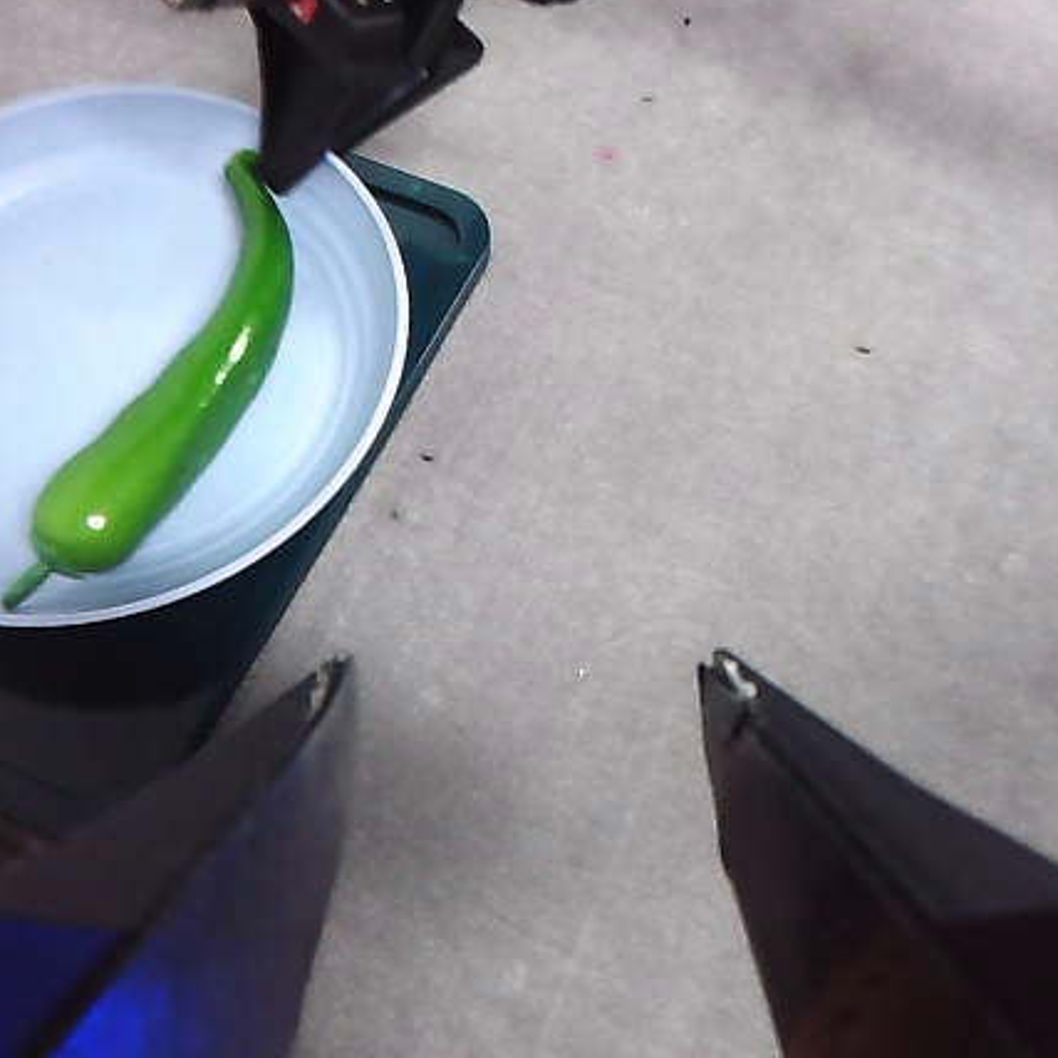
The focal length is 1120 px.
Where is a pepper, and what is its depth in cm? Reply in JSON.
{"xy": [125, 481], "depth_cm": 33.2}
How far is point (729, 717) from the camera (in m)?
0.116
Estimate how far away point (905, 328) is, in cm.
42.1
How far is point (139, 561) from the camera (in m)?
0.344
